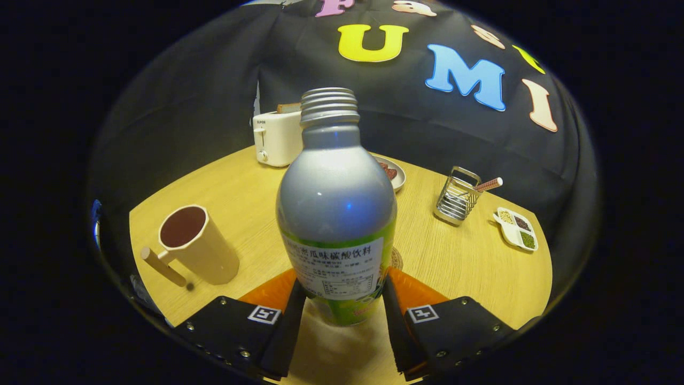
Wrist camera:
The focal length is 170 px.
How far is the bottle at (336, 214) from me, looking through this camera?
6.8 cm

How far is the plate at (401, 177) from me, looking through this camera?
40.1 cm

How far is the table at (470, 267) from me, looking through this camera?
20.5 cm

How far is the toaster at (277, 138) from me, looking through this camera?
41.1 cm

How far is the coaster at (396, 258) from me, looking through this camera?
20.4 cm

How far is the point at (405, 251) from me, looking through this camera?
24.2 cm

